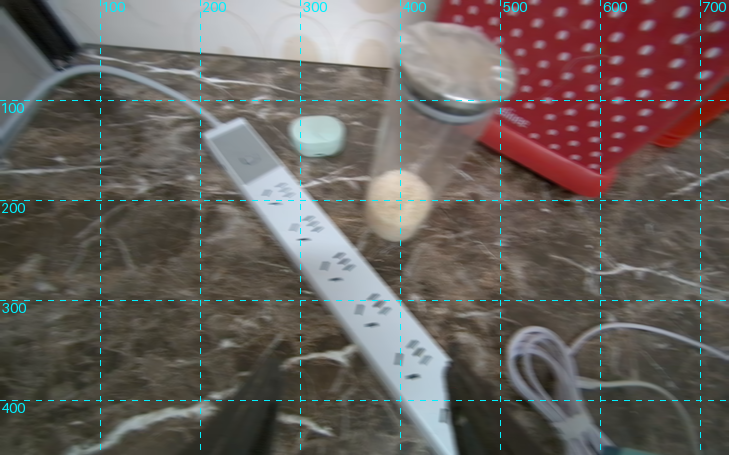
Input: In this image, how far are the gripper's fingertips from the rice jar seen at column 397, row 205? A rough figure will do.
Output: 14 cm
